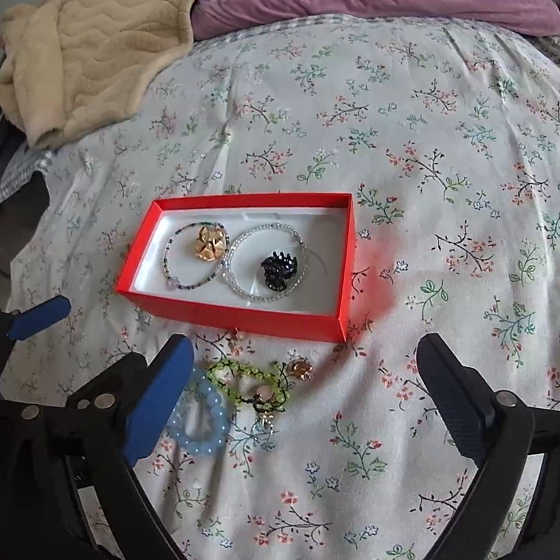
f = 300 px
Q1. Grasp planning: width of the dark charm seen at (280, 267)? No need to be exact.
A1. Around 24 mm

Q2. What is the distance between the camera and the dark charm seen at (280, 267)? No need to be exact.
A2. Around 217 mm

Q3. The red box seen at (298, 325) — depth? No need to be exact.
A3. Around 203 mm

